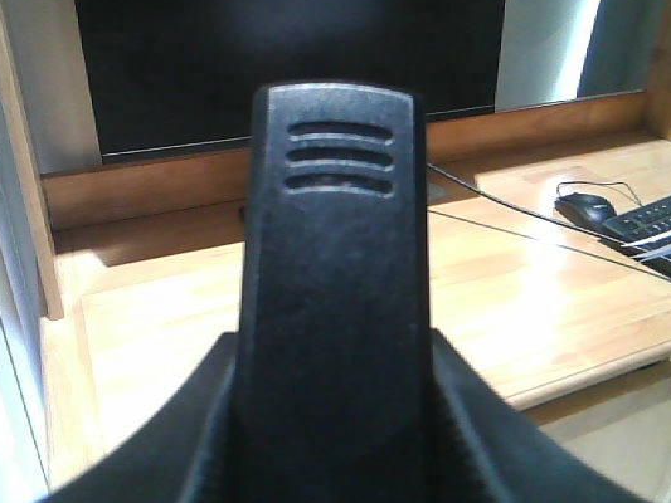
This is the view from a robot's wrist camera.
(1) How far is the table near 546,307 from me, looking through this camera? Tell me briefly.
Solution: The depth at the table near 546,307 is 72.7 cm.
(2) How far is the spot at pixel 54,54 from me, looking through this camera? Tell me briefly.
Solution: The depth at the spot at pixel 54,54 is 85.3 cm.
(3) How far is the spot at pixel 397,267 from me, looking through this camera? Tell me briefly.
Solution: The depth at the spot at pixel 397,267 is 10.0 cm.
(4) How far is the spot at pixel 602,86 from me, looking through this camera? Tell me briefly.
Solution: The depth at the spot at pixel 602,86 is 176.9 cm.
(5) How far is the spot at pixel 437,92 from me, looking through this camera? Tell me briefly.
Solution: The depth at the spot at pixel 437,92 is 81.3 cm.
